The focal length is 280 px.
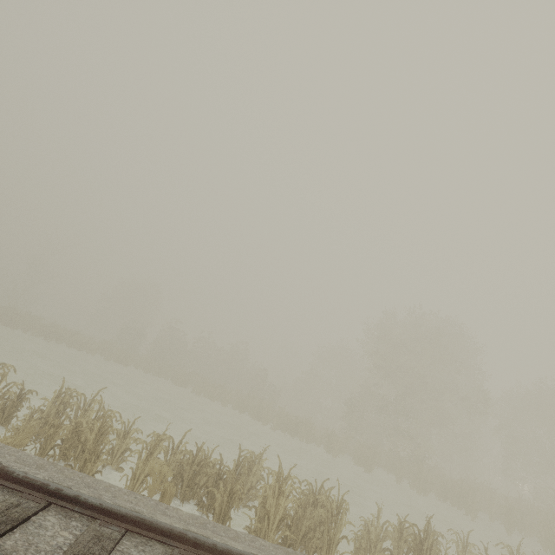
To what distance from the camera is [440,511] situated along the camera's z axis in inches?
659

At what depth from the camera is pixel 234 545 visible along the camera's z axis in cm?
479

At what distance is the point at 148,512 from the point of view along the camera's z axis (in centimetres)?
493

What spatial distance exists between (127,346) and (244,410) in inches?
860

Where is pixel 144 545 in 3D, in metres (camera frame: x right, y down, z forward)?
(-1.94, 3.91, 4.05)

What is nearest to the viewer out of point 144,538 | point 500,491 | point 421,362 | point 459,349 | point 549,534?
point 144,538

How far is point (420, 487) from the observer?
18.3 m

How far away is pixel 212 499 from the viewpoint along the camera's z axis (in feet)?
23.2

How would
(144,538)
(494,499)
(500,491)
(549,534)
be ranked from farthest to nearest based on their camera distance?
(500,491) > (494,499) > (549,534) > (144,538)

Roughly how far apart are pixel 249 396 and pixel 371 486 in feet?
45.7

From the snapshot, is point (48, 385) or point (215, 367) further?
point (215, 367)

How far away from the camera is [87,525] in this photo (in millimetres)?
4043

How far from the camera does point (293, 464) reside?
16125 mm

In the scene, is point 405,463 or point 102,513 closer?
point 102,513

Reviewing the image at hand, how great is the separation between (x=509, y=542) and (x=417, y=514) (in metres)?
5.68

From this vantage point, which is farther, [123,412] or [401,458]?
[401,458]

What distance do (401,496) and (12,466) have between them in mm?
20034

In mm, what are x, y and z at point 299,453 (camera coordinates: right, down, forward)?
(1560, 12389, 19578)

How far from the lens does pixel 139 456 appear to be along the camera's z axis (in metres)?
6.79

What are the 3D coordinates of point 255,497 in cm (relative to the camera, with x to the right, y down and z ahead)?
(-68, 675, 852)
